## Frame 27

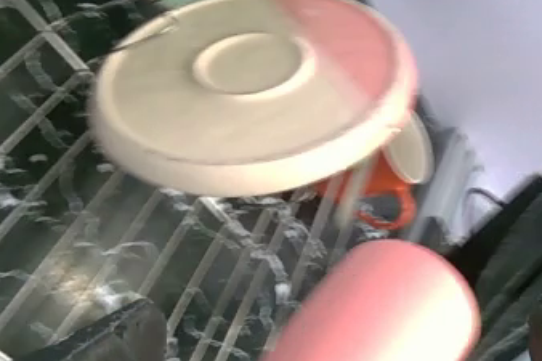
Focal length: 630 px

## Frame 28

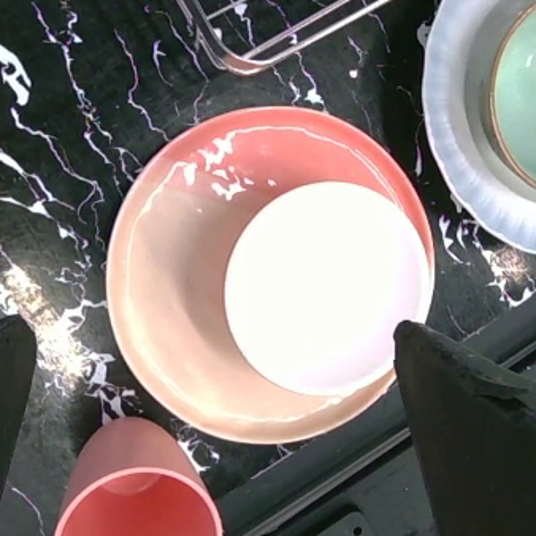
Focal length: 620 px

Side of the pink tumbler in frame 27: right.
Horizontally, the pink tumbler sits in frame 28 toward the left.
